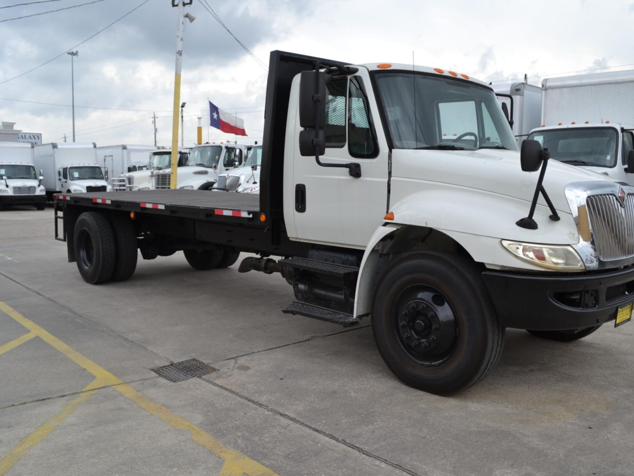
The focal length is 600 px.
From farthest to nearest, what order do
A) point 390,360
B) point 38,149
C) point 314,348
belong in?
point 38,149 > point 314,348 > point 390,360

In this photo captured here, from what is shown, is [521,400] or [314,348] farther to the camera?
[314,348]

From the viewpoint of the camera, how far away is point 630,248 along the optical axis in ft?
14.3

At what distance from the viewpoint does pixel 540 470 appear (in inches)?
131

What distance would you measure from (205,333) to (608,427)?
3.86m

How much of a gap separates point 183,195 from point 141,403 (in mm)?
5143

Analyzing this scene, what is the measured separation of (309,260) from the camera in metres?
5.40

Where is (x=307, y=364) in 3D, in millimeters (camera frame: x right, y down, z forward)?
(-79, 1104, 5229)

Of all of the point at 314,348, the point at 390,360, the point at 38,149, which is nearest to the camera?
the point at 390,360

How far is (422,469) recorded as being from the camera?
3.34 m

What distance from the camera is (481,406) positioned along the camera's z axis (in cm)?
424

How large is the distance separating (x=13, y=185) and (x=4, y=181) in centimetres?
51

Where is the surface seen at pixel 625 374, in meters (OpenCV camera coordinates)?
(2.56, 1.13, 4.90)

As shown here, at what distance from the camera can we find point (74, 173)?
28170mm

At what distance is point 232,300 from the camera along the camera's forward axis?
781 centimetres

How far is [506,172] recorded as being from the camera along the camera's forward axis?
13.6 ft

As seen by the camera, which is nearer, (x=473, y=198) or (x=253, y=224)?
(x=473, y=198)

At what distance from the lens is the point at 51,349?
5593 mm

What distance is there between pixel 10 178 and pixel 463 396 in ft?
87.5

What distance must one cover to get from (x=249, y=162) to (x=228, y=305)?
362 inches

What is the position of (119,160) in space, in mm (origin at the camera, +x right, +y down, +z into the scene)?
(-10655, -4162, 32375)

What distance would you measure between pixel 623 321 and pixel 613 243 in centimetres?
61

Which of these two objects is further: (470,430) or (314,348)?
(314,348)
